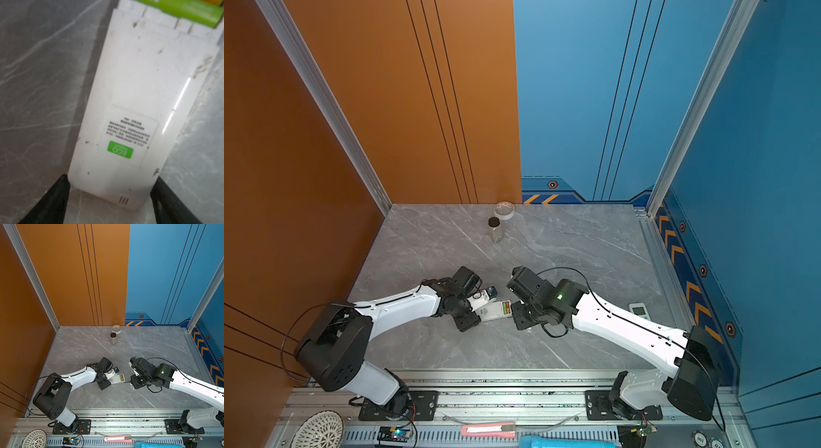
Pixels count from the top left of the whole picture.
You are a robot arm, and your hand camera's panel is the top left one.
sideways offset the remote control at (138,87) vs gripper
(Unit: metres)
Should be 0.017 metres right.

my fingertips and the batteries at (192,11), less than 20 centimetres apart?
Yes.

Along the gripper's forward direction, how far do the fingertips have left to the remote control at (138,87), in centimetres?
Approx. 0.5 centimetres.

